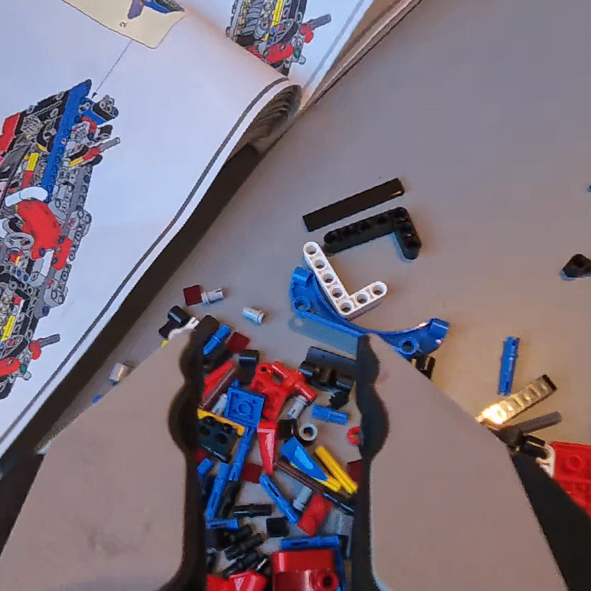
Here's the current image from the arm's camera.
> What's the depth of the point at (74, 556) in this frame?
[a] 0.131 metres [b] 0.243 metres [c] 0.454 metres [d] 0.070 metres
d
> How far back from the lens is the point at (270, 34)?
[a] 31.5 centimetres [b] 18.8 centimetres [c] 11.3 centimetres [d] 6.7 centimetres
a
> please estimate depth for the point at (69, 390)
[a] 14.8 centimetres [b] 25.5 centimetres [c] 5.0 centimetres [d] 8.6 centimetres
b
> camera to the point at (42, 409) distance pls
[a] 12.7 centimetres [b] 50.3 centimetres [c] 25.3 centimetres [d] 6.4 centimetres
c
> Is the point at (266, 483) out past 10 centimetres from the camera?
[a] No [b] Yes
b
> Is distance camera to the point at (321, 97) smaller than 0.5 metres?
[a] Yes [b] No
a
